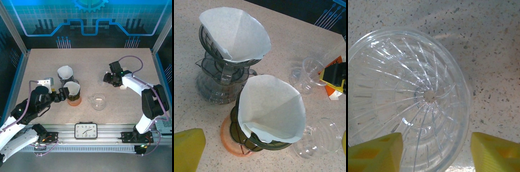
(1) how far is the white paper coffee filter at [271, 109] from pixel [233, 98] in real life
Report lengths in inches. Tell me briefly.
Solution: Best guess: 5.1 inches.
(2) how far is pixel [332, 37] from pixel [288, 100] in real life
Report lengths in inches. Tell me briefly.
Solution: Best guess: 28.1 inches.
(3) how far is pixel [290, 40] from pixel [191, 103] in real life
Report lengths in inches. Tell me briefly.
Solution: Best guess: 17.8 inches.
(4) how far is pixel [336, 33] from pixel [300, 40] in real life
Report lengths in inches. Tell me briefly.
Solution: Best guess: 14.0 inches.
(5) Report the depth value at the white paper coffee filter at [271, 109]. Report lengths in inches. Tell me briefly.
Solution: I'd estimate 9.5 inches.
